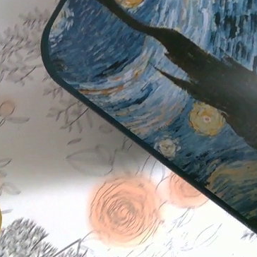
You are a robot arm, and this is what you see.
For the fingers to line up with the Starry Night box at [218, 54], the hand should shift 3 cm right.
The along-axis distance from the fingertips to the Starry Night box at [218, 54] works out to 3 cm.
